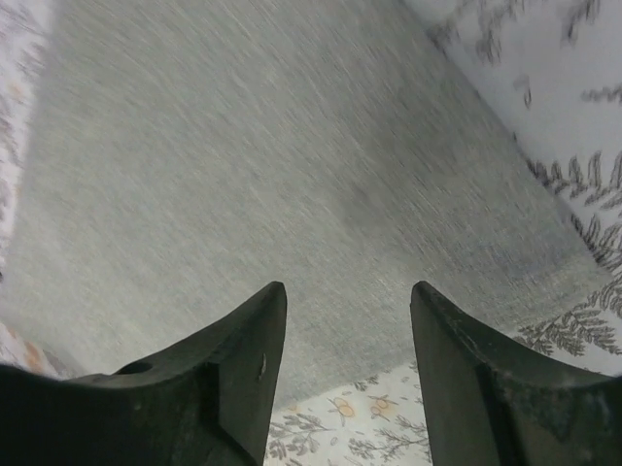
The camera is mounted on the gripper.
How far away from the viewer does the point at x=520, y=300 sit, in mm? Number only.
160
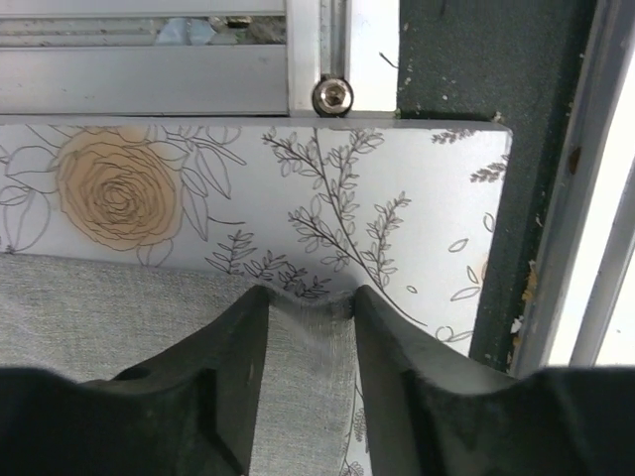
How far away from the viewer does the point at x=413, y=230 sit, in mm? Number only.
142
